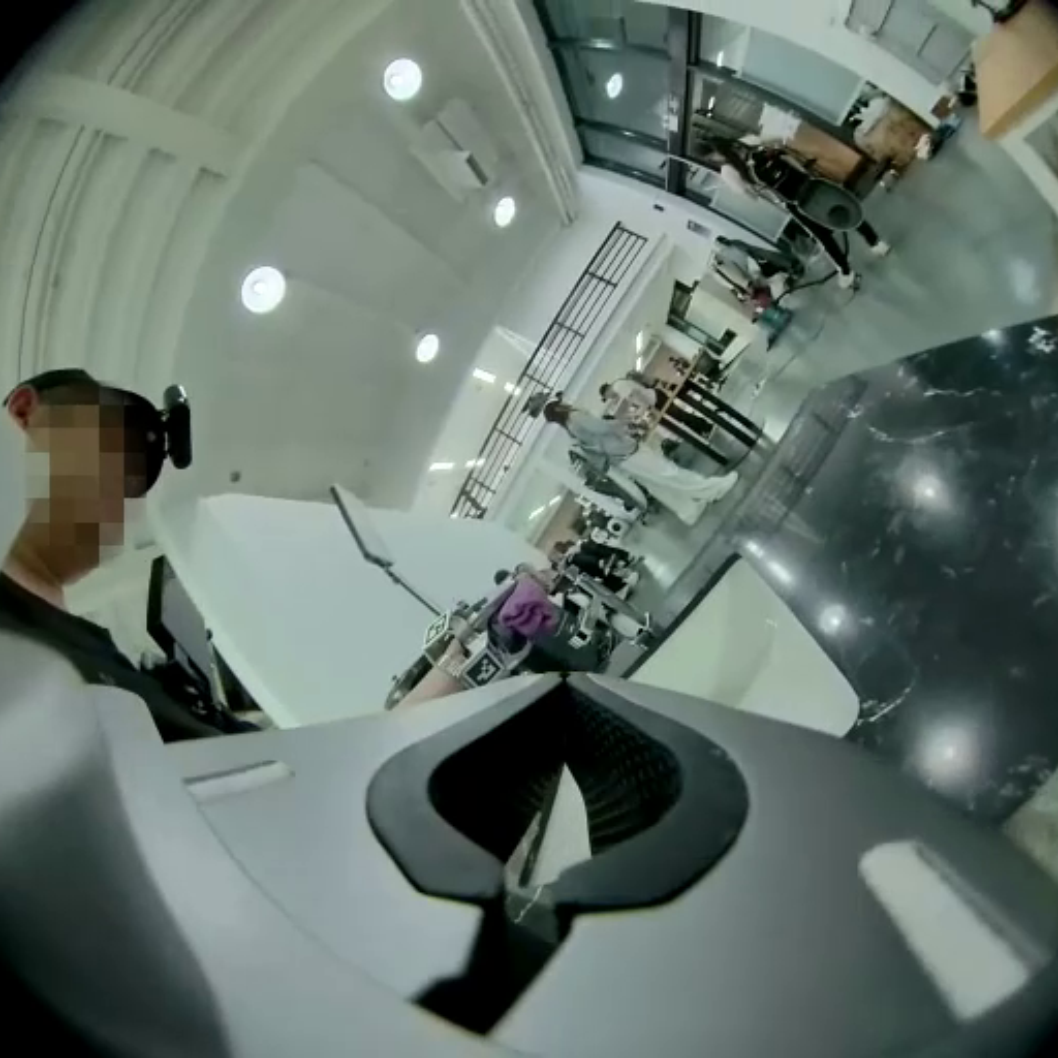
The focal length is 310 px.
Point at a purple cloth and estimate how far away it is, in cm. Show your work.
Pixel: (530, 614)
Endpoints: (508, 597), (554, 628)
Size in pixels = √((554 − 508)² + (628 − 597)²) = 55 px
Physical size ≈ 8.6 cm
Depth = focal length × physical size / size in pixels = 310 × 8.6 / 55 = 48.5 cm
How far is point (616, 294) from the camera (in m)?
4.906
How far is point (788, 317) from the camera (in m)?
2.909
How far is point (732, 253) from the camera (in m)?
3.537
